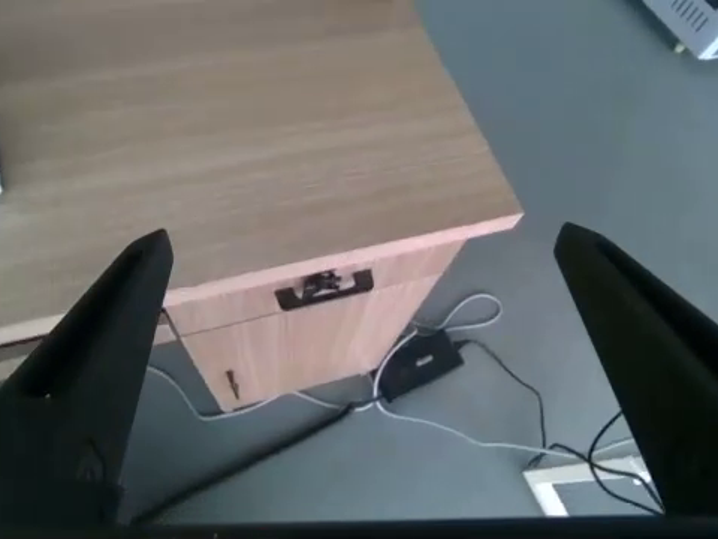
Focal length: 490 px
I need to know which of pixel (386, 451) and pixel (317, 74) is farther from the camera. Pixel (386, 451).
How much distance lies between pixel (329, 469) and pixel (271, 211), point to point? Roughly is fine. 756 millimeters.
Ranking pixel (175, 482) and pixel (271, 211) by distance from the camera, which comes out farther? Pixel (175, 482).
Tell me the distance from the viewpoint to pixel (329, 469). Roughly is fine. 1036 millimeters.
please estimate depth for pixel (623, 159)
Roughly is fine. 1541 millimeters.
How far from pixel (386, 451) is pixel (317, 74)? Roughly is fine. 822 millimeters.
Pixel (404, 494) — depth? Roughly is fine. 1044 millimeters.
